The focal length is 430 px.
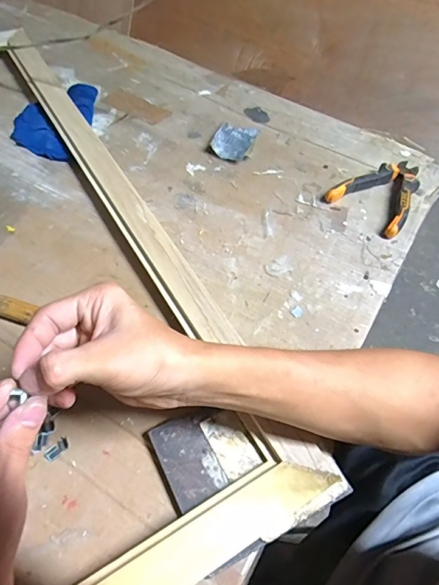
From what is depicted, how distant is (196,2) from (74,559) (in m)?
1.407

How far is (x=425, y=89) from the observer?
1.110m

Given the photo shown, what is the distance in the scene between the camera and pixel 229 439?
35.8cm

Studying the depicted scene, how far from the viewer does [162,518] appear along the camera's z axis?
0.330m

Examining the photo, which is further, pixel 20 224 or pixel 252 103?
pixel 252 103

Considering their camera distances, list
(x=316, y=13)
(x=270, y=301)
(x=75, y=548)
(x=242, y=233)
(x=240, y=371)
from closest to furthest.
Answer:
(x=240, y=371) → (x=75, y=548) → (x=270, y=301) → (x=242, y=233) → (x=316, y=13)

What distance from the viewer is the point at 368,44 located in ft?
3.688

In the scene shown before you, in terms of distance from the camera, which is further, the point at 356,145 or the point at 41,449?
the point at 356,145

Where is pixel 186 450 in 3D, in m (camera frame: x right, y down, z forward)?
(-0.027, 0.129, 0.351)

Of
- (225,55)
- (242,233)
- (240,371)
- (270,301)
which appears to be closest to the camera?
(240,371)

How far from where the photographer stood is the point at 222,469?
345 millimetres

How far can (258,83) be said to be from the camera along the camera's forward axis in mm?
1320

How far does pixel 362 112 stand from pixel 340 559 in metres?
1.113

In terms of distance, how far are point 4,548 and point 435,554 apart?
362 millimetres

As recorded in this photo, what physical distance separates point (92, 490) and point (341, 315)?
292 mm

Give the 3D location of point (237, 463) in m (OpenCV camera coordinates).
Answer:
(0.015, 0.139, 0.348)

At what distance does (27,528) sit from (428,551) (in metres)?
0.345

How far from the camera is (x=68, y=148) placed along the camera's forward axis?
1.863ft

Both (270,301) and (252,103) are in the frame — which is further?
(252,103)

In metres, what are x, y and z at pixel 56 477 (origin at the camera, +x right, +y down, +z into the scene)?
(-0.130, 0.148, 0.342)

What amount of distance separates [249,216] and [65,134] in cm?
27.2

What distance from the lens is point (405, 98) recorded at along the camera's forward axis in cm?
113.5

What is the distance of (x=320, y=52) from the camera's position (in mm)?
1174
